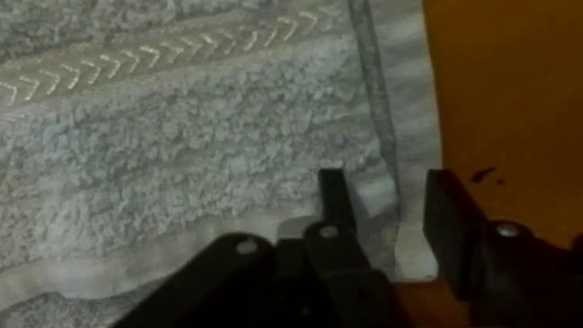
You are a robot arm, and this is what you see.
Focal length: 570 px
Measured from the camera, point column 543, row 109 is 17.5 centimeters away.
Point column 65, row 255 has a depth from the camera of 17.6 centimeters.
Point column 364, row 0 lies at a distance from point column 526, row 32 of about 4.9 centimeters.
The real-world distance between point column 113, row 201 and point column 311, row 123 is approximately 6.5 centimeters.
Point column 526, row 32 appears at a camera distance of 16.4 centimeters.
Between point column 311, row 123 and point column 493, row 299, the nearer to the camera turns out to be point column 493, row 299.
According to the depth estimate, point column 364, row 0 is 15.7 centimeters from the camera.
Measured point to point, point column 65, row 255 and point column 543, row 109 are 15.5 centimeters apart.
